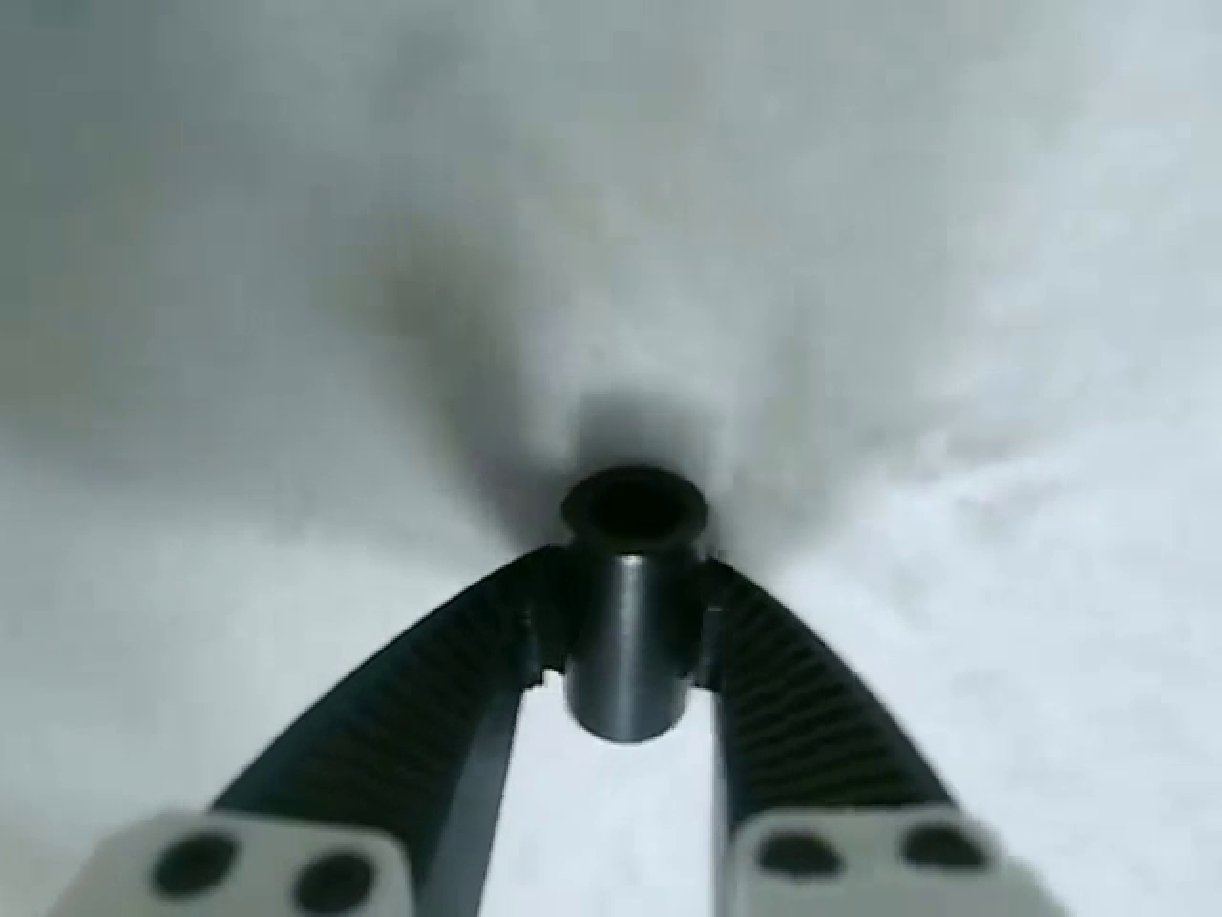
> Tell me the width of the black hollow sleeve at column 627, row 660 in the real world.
I'd say 1.8 cm.
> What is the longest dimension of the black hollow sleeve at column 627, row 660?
It's 4.1 cm long.
